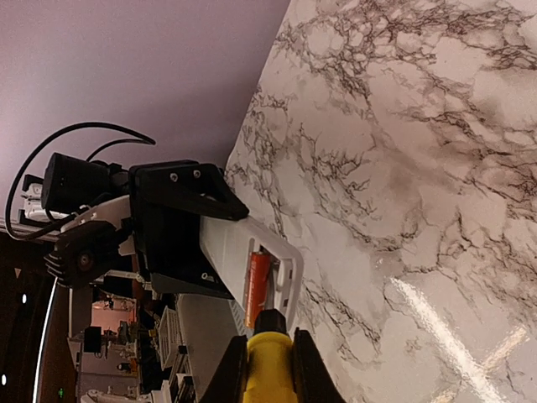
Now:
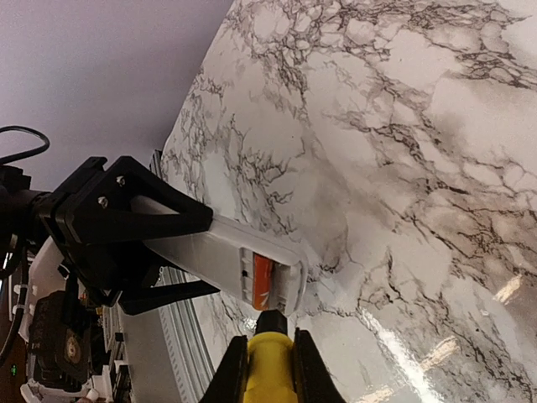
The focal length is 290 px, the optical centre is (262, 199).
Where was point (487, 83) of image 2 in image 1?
[513, 70]
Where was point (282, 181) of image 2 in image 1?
[358, 172]
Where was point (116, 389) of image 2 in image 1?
[177, 401]
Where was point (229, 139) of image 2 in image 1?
[300, 145]
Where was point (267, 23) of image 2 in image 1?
[321, 41]
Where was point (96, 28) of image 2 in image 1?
[154, 55]
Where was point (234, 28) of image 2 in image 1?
[287, 48]
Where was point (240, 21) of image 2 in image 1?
[292, 41]
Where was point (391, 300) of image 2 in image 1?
[465, 249]
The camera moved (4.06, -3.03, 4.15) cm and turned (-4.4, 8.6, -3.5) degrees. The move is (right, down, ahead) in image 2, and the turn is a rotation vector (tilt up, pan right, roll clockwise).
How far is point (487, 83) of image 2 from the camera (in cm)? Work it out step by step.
Same point in image 1: (513, 70)
Lens distortion: too large to triangulate
Estimated depth ≈ 12.1 cm
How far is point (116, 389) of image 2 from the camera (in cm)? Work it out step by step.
Same point in image 1: (177, 401)
Lens distortion: too large to triangulate
Estimated depth ≈ 69.7 cm
